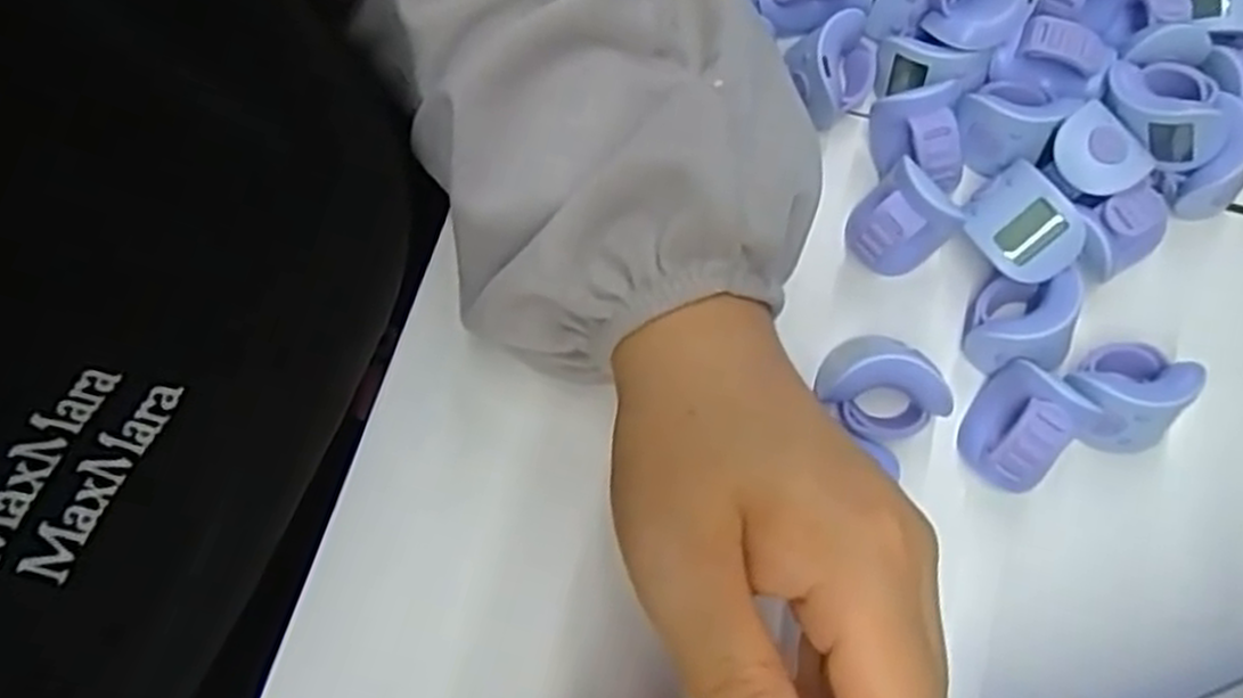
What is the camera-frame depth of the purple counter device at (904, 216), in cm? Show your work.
Opposite edges: (937, 185), (861, 264)
Actual span parallel to the image plane ≈ 3.7 cm
Span in pixels = √((937 - 861)² + (264 - 185)²) = 110 px
Focal length ≈ 880 px
Distance from the camera = focal length · actual span / span in pixels = 880 · 3.7 / 110 = 29.6 cm
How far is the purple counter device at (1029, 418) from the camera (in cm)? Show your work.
Opposite edges: (1061, 379), (978, 476)
Actual span parallel to the image plane ≈ 4.0 cm
Span in pixels = √((1061 - 978)² + (476 - 379)²) = 128 px
Distance from the camera = focal length · actual span / span in pixels = 880 · 4.0 / 128 = 27.5 cm
